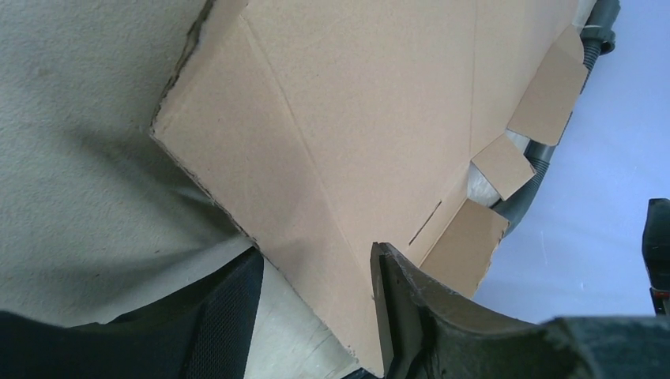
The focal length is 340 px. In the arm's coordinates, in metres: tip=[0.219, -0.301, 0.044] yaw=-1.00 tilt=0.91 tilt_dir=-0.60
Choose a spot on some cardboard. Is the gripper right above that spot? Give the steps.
Cardboard: pixel (338, 100)
Going straight down, the gripper lands at: (295, 231)
Gap right in the picture ≈ 0.045 m
Gap up in the picture ≈ 0.050 m
Picture right, in the arm's axes = (cos(yaw), sin(yaw)) = (cos(-1.00), sin(-1.00)) = (0.540, -0.841)
Picture up, in the arm's axes = (-sin(yaw), cos(yaw)) = (0.841, 0.540)
Move = gap right × picture right + gap up × picture up = 0.045 × (0.540, -0.841) + 0.050 × (0.841, 0.540) = (0.066, -0.011) m
Goal = tip + move = (0.219, -0.301) + (0.066, -0.011) = (0.285, -0.312) m
Distance to move = √(0.066² + (-0.011)²) = 0.067 m
Lined up (within 0.02 m)? 0.067 ≥ 0.02, so no
